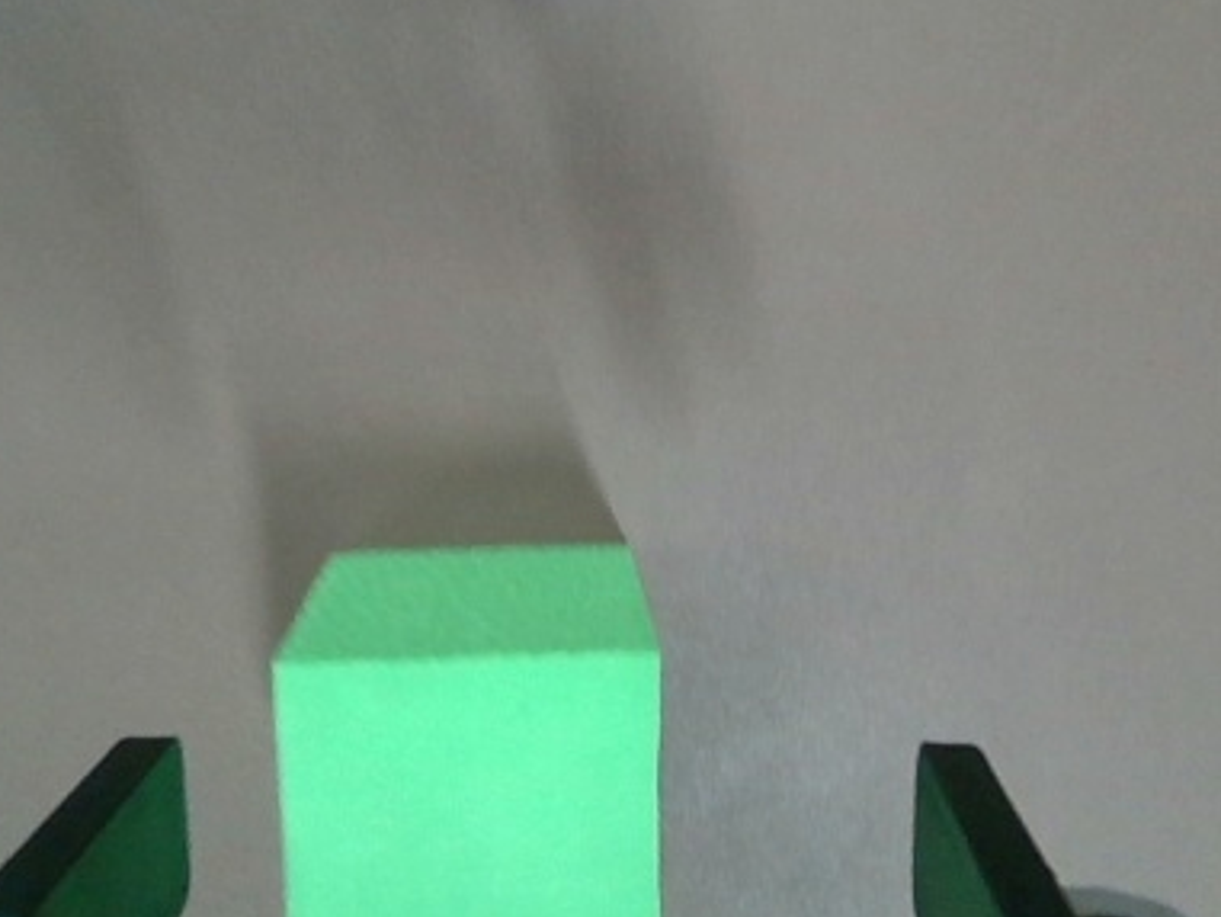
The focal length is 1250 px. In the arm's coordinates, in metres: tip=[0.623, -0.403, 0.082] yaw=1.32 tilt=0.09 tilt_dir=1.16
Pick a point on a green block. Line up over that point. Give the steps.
Green block: at (466, 690)
Going straight down, the gripper lands at: (546, 749)
Error right in the image: about -0.012 m
Error up in the image: about 0.009 m
Image right, in the arm's axes = (cos(yaw), sin(yaw)) = (cos(1.32), sin(1.32)) = (0.248, 0.969)
Image up, in the arm's axes = (-sin(yaw), cos(yaw)) = (-0.969, 0.248)
Move = error right * image right + error up * image up = -0.012 * (0.248, 0.969) + 0.009 * (-0.969, 0.248) = (-0.012, -0.009) m
New position = tip + move = (0.623, -0.403) + (-0.012, -0.009) = (0.611, -0.412) m
Length of the move = sqrt((-0.012)^2 + (-0.009)^2) = 0.015 m
Lined up to begin with (within 0.02 m)? 0.015 < 0.02, so yes
